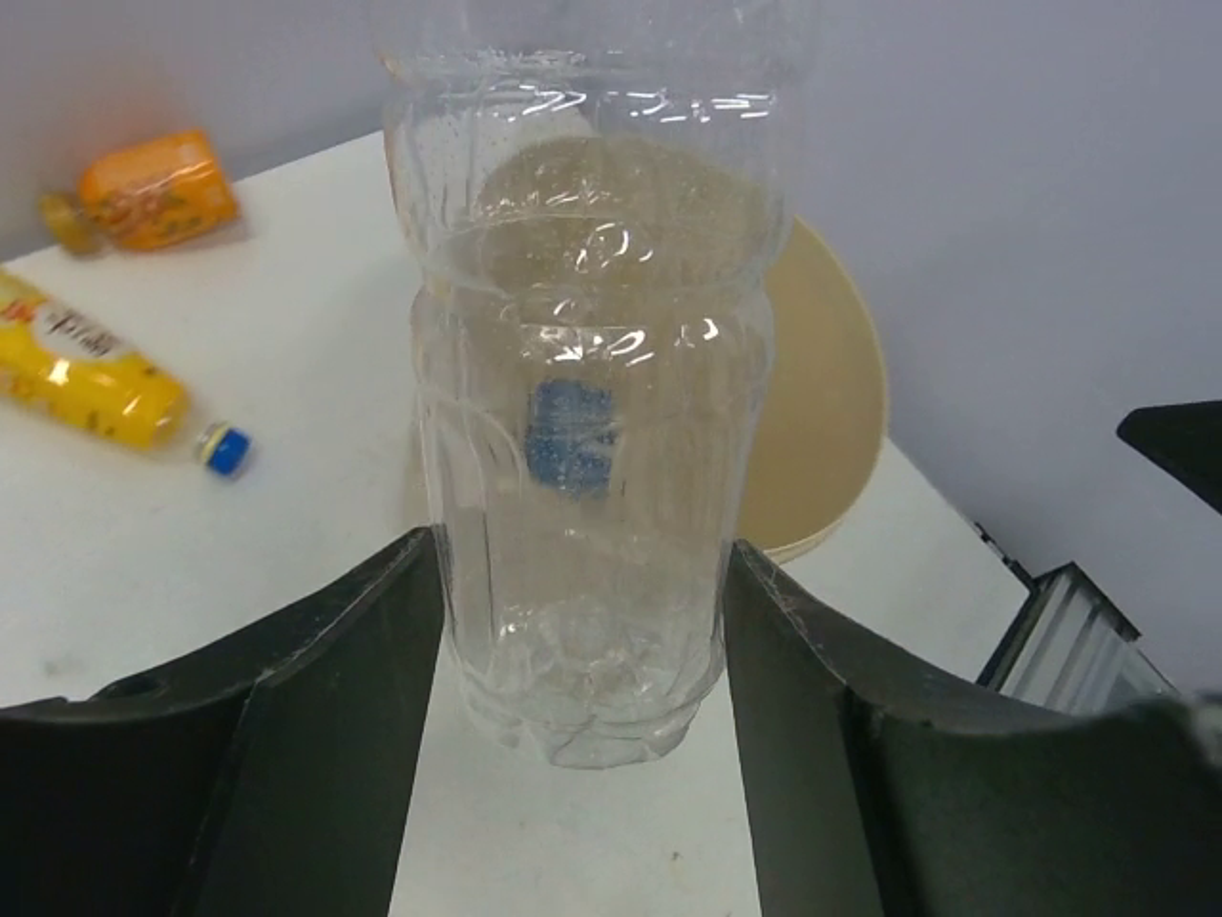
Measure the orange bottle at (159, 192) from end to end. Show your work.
Actual span ≈ 11.6 cm
Edge pixels: (51, 229), (223, 171)
Apparent span = sqrt((223 - 51)^2 + (229 - 171)^2) = 182 px
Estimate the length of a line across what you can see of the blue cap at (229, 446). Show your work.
Actual span ≈ 2.9 cm
Edge pixels: (217, 472), (238, 431)
Apparent span = sqrt((238 - 217)^2 + (472 - 431)^2) = 46 px
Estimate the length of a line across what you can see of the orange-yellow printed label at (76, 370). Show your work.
Actual span ≈ 5.9 cm
Edge pixels: (52, 414), (101, 326)
Apparent span = sqrt((101 - 52)^2 + (414 - 326)^2) = 101 px
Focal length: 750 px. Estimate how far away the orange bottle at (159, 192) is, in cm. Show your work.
Distance from the camera = focal length * actual span / apparent span = 750 * 11.6 / 182 = 47.8 cm
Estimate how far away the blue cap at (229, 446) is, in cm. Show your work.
Distance from the camera = focal length * actual span / apparent span = 750 * 2.9 / 46 = 47.3 cm
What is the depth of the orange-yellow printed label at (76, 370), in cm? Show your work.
Distance from the camera = focal length * actual span / apparent span = 750 * 5.9 / 101 = 43.8 cm
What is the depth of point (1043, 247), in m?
0.57
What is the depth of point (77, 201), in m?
0.49
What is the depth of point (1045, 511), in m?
0.69
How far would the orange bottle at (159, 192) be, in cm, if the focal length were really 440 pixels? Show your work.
Distance from the camera = focal length * actual span / apparent span = 440 * 11.6 / 182 = 28.0 cm
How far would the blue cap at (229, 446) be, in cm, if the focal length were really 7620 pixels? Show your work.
Distance from the camera = focal length * actual span / apparent span = 7620 * 2.9 / 46 = 480.4 cm
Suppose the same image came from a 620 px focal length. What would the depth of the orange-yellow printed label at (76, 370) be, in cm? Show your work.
Distance from the camera = focal length * actual span / apparent span = 620 * 5.9 / 101 = 36.2 cm
